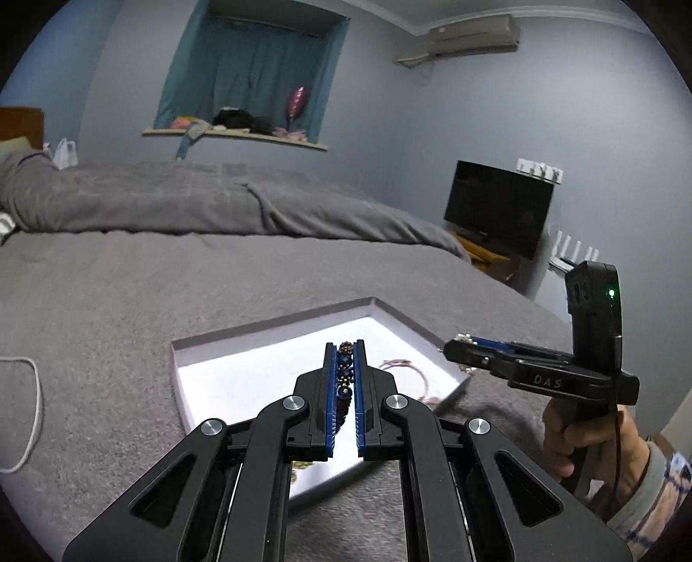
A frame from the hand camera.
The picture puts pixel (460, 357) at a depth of 19.8 cm.
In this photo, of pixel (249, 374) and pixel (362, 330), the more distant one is pixel (362, 330).
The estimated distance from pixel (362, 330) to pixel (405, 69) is 289.3 cm.
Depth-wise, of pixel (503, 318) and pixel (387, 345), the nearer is pixel (387, 345).
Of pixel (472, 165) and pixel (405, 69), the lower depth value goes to pixel (472, 165).
